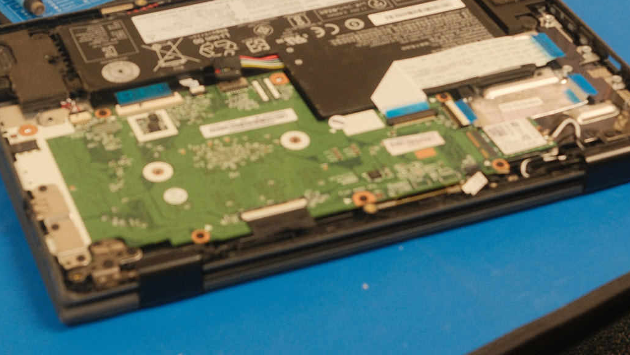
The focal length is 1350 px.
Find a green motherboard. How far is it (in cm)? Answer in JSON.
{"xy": [254, 163], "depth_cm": 58.4}
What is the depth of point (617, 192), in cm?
60.1
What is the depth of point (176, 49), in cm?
63.0
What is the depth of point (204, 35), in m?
0.641
